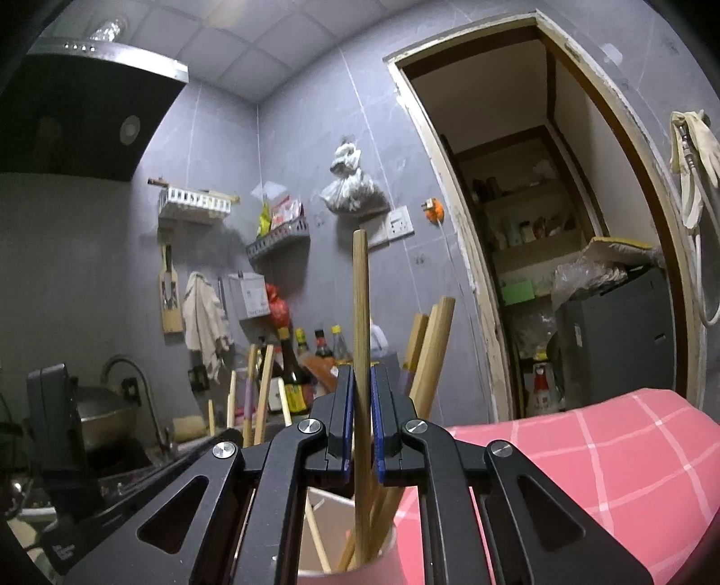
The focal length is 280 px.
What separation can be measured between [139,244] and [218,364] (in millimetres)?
463

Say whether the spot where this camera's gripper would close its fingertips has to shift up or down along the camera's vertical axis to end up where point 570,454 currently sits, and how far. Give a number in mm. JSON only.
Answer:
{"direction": "down", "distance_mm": 145}

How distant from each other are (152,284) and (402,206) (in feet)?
2.66

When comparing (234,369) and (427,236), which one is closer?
(427,236)

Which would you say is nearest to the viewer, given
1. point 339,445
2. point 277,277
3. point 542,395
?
point 339,445

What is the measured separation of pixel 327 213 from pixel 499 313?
67.0cm

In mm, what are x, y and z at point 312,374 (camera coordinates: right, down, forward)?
(-126, 210, 764)

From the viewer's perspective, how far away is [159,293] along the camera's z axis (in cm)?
69.1

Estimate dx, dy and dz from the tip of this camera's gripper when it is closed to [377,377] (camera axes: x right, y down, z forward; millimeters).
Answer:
(7, -5, -20)

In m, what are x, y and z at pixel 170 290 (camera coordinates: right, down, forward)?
(-0.580, -0.030, 0.719)

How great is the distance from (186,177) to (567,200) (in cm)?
226.8

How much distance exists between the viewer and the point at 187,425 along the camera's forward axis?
1.995ft

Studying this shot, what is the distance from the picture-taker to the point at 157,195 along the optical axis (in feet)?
2.37

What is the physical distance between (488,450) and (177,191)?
941 mm

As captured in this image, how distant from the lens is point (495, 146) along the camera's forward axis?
1704mm

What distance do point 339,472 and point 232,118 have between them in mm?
1541

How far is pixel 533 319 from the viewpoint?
163.0cm

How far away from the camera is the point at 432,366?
111 mm

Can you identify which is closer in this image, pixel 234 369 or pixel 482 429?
pixel 482 429

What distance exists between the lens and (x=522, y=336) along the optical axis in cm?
168.0

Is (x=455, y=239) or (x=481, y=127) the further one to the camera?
(x=481, y=127)

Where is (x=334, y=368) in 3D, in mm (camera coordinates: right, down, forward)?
(-67, 201, 800)

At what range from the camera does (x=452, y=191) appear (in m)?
0.74

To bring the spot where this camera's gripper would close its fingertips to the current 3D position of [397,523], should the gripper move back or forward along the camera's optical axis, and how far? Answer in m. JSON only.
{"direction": "forward", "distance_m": 0.085}

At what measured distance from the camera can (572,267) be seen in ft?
3.07

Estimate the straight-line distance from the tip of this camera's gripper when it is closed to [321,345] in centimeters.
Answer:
80.1

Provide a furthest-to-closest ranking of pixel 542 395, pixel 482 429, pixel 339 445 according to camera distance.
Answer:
pixel 542 395
pixel 482 429
pixel 339 445
